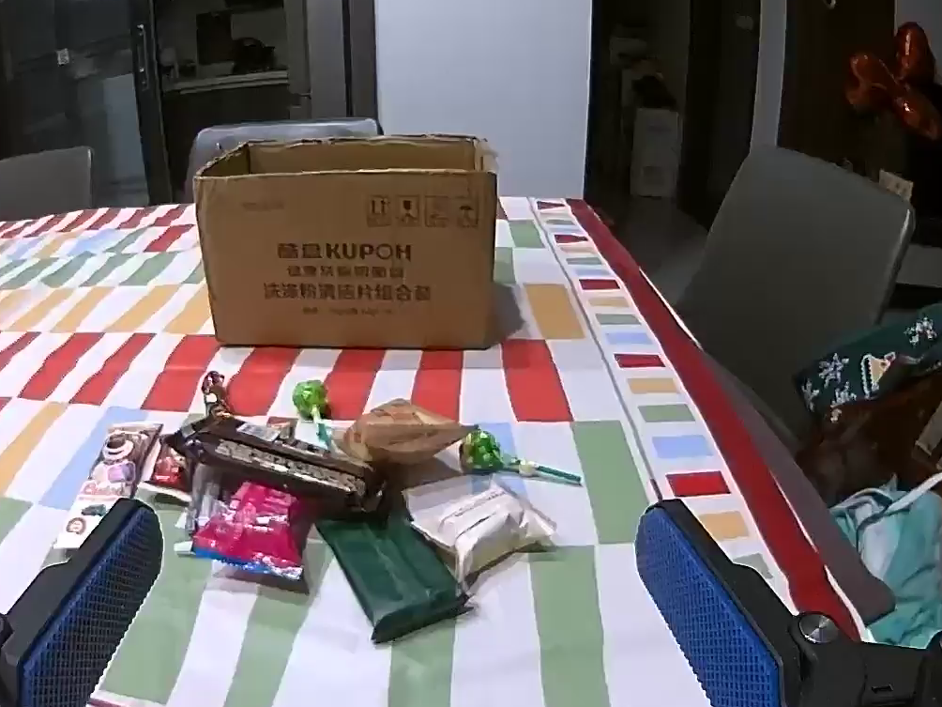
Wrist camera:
<question>If the length of the green packet at pixel (403, 588) is found by multiplying the length of the cardboard box at pixel (341, 240) by some factor, would a factor bigger than 1 be wrong?</question>
<answer>yes</answer>
<question>When sorting by increasing size, is it an error if the green packet at pixel (403, 588) comes earlier than the cardboard box at pixel (341, 240)?</question>
<answer>no</answer>
